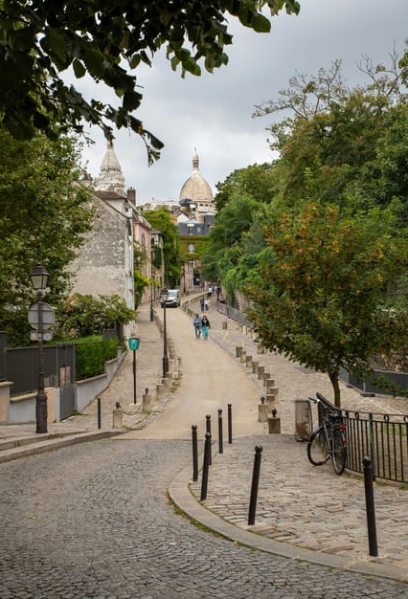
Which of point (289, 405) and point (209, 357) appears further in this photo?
point (209, 357)

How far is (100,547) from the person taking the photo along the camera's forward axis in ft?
22.2

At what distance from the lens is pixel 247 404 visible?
26130 millimetres

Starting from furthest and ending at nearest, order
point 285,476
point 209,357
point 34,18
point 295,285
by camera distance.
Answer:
point 209,357
point 295,285
point 285,476
point 34,18

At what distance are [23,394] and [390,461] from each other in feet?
41.8

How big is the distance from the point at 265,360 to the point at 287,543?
107 ft

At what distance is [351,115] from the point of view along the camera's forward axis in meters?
38.4

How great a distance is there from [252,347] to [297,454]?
3082 cm

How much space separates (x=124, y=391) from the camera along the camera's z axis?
3026 cm

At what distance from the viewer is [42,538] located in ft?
23.6

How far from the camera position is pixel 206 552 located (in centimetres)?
658

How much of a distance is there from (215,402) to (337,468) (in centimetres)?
1596

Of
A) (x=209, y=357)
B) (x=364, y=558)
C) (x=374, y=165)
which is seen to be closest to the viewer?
(x=364, y=558)

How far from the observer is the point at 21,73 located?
4.03 metres

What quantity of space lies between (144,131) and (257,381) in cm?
2657

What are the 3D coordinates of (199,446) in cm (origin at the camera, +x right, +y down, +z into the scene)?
(-10, 346, 1622)

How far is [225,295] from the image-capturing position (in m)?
76.6

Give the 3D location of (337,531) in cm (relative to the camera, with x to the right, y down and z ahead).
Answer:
(137, 239, 709)

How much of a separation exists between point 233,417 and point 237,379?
933 cm

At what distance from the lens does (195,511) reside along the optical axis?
8.26 metres

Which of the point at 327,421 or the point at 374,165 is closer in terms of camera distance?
the point at 327,421

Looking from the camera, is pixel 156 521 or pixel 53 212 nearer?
pixel 156 521

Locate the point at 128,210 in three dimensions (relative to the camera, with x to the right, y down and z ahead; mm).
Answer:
(-6780, -8075, 62047)
